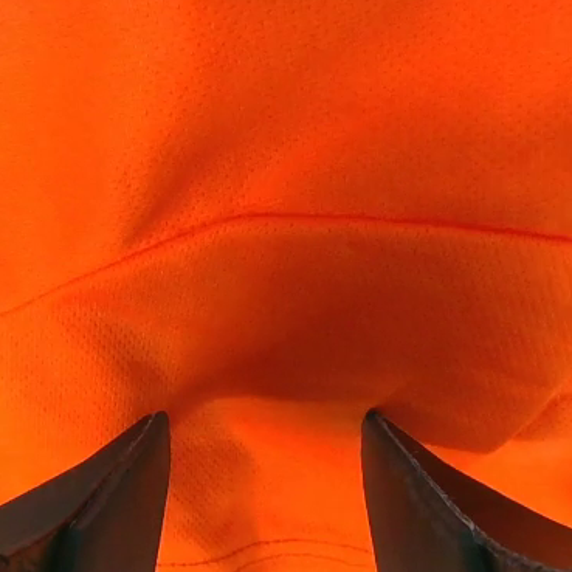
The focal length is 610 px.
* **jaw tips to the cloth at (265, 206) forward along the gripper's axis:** 1.9 centimetres
